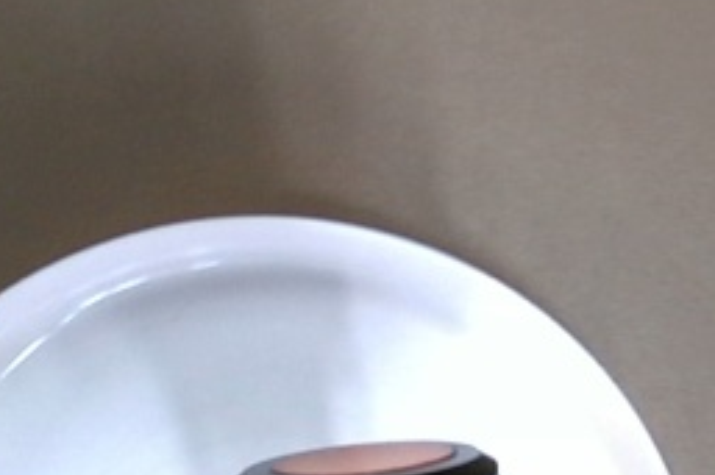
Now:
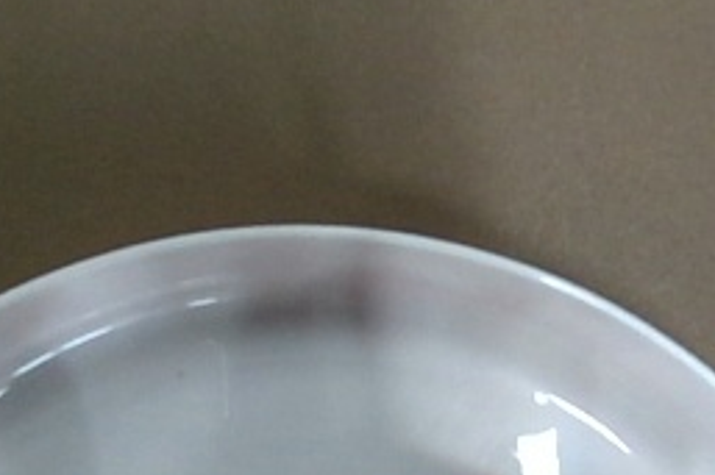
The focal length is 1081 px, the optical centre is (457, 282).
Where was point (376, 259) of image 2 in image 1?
[322, 240]
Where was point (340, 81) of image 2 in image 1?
[297, 101]
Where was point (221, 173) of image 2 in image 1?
[207, 169]
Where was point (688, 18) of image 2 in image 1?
[561, 55]
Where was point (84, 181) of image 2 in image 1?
[105, 174]
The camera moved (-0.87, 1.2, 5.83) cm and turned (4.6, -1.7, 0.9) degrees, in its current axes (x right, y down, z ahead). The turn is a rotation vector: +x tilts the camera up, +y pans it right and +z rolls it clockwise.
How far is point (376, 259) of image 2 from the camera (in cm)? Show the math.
In image 1: (322, 240)
Lens distortion: small
Corrected for the turn = (322, 240) rotated by (-4.6, 1.7, -0.9) degrees = (354, 329)
Shift in y = 329 - 259 = 70 px
Pixels from centre = 329 - 282 = 47 px
Depth = (focal length * move down - pixels from centre * move ahead) / shift = (1081 * 1.2 - 47 * 5.83) / 70 = (1297.2 - 274.01) / 70 = 1023.19 / 70 = 14.6 cm
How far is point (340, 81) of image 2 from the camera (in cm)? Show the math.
In image 1: (297, 101)
Lens distortion: small
Corrected for the turn = (297, 101) rotated by (-4.6, 1.7, -0.9) degrees = (329, 192)
Shift in y = 192 - 81 = 111 px
Pixels from centre = 192 - 282 = -90 px
Depth = (focal length * move down - pixels from centre * move ahead) / shift = (1081 * 1.2 - (-90) * 5.83) / 111 = (1297.2 - (-524.7)) / 111 = 1821.9 / 111 = 16.4 cm
